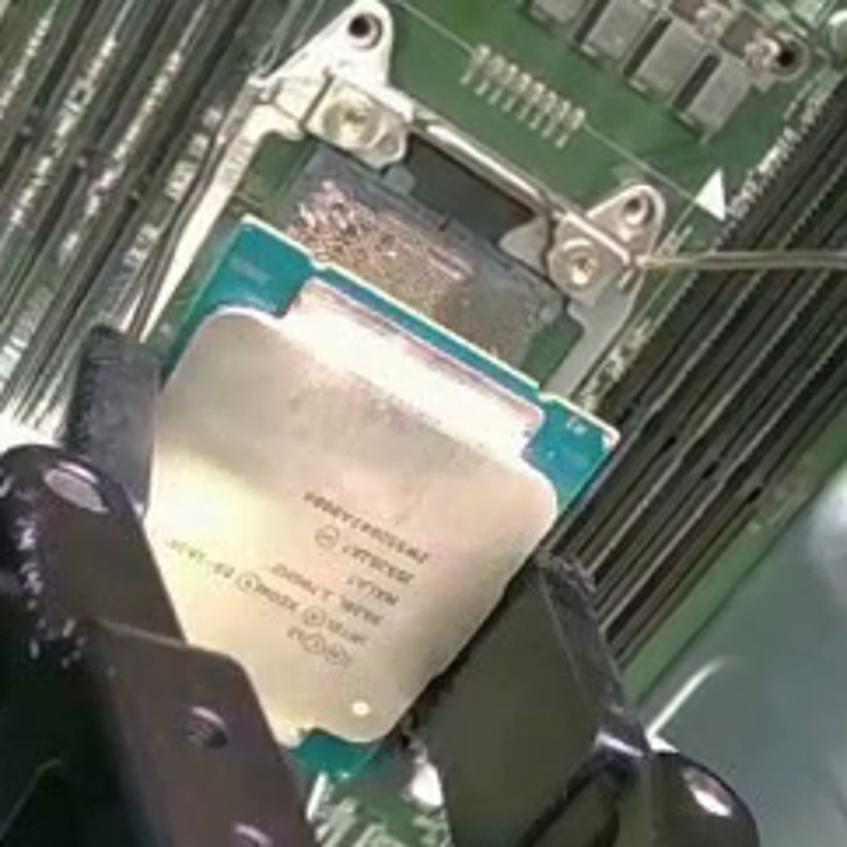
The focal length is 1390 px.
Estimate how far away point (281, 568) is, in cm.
14.5
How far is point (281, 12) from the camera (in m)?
0.223
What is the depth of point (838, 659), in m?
0.243
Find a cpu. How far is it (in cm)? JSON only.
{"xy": [355, 544], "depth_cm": 14.4}
